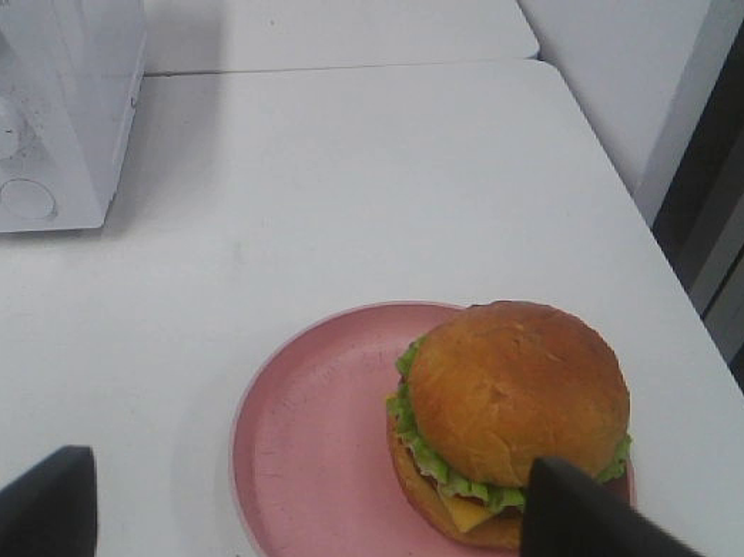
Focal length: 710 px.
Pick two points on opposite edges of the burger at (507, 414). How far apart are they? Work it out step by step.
Actual size ≈ 12.1 cm
Endpoints: (402, 487), (608, 345)
Size in the image = √((608 − 402)² + (487 − 345)²) = 250 px
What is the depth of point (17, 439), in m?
0.421
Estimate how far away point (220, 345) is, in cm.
46.4
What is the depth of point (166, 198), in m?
0.565
